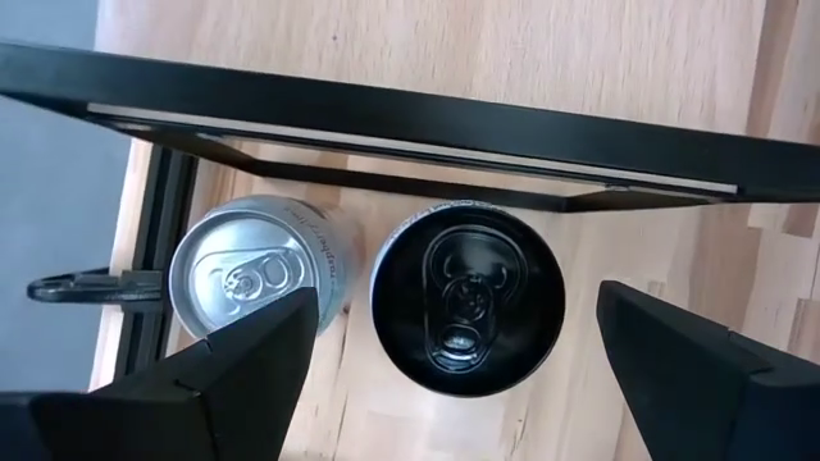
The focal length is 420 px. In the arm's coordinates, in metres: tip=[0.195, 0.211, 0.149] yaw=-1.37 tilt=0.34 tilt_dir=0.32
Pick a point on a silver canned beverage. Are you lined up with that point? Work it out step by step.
Silver canned beverage: at (269, 245)
Where the gripper would land: (450, 302)
Gap right in the image ~ -0.062 m
Gap up in the image ~ 0.015 m
Image right, in the arm's axes = (cos(yaw), sin(yaw)) = (cos(-1.37), sin(-1.37)) = (0.199, -0.980)
Image up, in the arm's axes = (-sin(yaw), cos(yaw)) = (0.980, 0.199)
Move = gap right * image right + gap up * image up = -0.062 * (0.199, -0.980) + 0.015 * (0.980, 0.199) = (0.002, 0.064) m
New position = tip + move = (0.195, 0.211) + (0.002, 0.064) = (0.197, 0.275) m
Distance to move = sqrt(0.002**2 + 0.064**2) = 0.064 m
Lined up (within 0.02 m)? 0.064 >= 0.02, so no
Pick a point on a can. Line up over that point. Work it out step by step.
Can: at (465, 275)
Where the gripper would land: (450, 302)
Gap right in the image ~ 0.005 m
Gap up in the image ~ 0.007 m
Image right, in the arm's axes = (cos(yaw), sin(yaw)) = (cos(-1.37), sin(-1.37)) = (0.199, -0.980)
Image up, in the arm's axes = (-sin(yaw), cos(yaw)) = (0.980, 0.199)
Move = gap right * image right + gap up * image up = 0.005 * (0.199, -0.980) + 0.007 * (0.980, 0.199) = (0.008, -0.004) m
New position = tip + move = (0.195, 0.211) + (0.008, -0.004) = (0.203, 0.207) m
Distance to move = sqrt(0.008**2 + (-0.004)**2) = 0.009 m
Lined up to begin with (within 0.02 m)? 0.009 < 0.02, so yes
